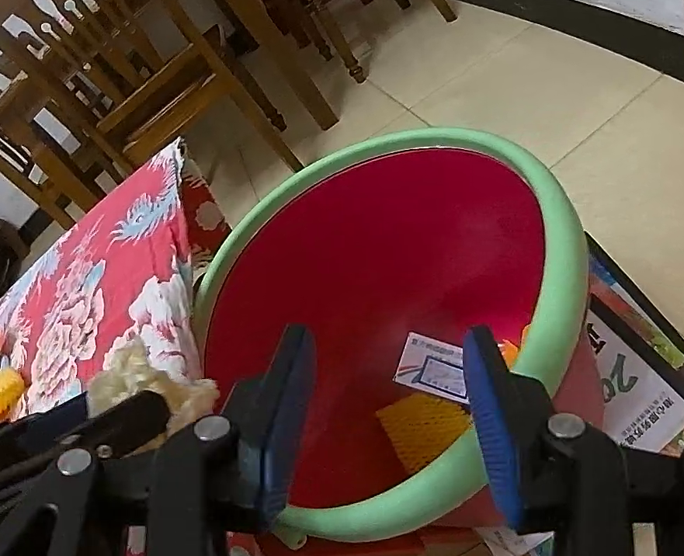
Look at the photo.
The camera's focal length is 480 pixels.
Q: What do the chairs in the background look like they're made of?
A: Wood
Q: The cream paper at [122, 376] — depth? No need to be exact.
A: 20 cm.
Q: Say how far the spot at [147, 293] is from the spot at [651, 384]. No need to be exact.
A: Around 40 cm, point to point.
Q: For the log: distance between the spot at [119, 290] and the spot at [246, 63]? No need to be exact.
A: About 204 cm apart.
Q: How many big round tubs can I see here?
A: One
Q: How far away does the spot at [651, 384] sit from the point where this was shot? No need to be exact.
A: The spot at [651, 384] sits about 34 cm away.
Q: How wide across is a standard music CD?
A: About 12 centimetres
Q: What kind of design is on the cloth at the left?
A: Large flowers on red
